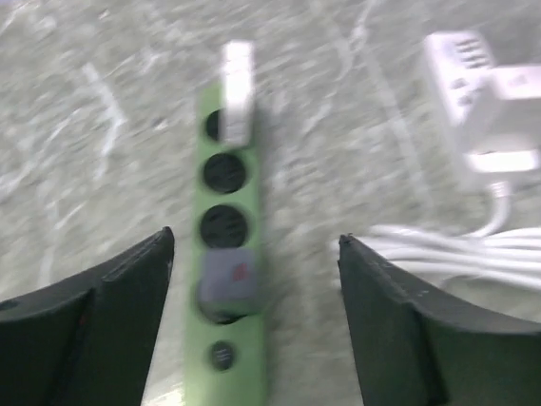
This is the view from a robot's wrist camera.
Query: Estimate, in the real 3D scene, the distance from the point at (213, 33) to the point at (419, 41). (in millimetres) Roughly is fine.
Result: 219 mm
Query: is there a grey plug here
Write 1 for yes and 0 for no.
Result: 1
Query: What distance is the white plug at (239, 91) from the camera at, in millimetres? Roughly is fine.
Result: 232 mm
